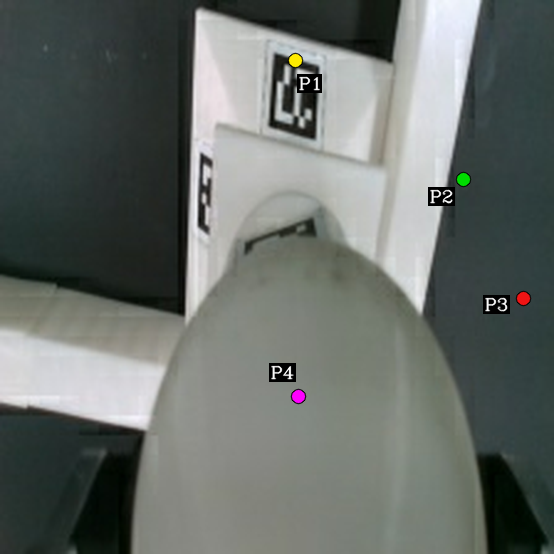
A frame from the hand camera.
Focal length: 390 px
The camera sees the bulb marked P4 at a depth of 7 centimetres.
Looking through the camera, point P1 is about 16 centimetres away.
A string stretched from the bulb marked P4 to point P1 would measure 11 centimetres.
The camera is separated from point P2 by 19 centimetres.
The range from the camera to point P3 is 21 centimetres.
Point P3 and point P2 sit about 5 centimetres from each other.
